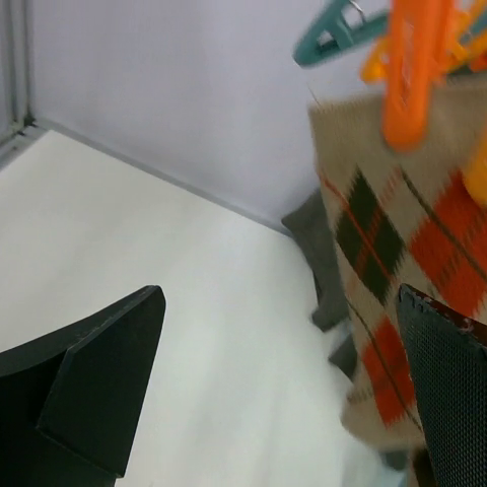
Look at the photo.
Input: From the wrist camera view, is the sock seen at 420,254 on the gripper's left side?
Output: no
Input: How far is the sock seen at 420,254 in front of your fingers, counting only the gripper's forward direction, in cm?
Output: 1.7 centimeters
